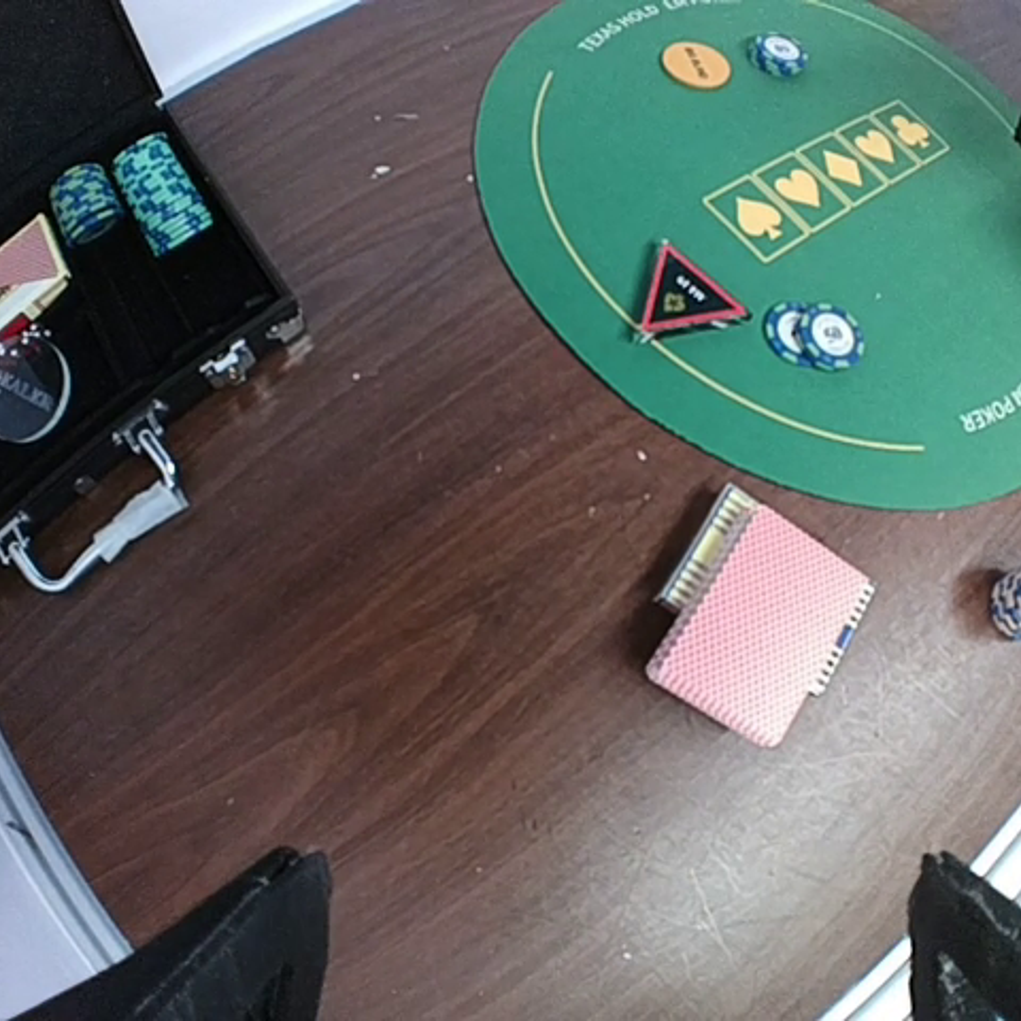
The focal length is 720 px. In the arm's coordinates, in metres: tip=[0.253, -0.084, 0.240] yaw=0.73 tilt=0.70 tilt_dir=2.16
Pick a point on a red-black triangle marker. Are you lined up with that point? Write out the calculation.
Red-black triangle marker: at (688, 298)
Going straight down, the gripper lands at: (552, 779)
Offset right in the picture ≈ 0.066 m
Offset up in the picture ≈ 0.247 m
Picture right, in the arm's axes = (cos(yaw), sin(yaw)) = (cos(0.73), sin(0.73)) = (0.745, 0.667)
Picture up, in the arm's axes = (-sin(yaw), cos(yaw)) = (-0.667, 0.745)
Move = offset right × picture right + offset up × picture up = 0.066 × (0.745, 0.667) + 0.247 × (-0.667, 0.745) = (-0.116, 0.228) m
New position = tip + move = (0.253, -0.084) + (-0.116, 0.228) = (0.137, 0.144) m
Length of the move = √((-0.116)² + 0.228²) = 0.256 m
Lined up (within 0.02 m)? 0.256 ≥ 0.02, so no
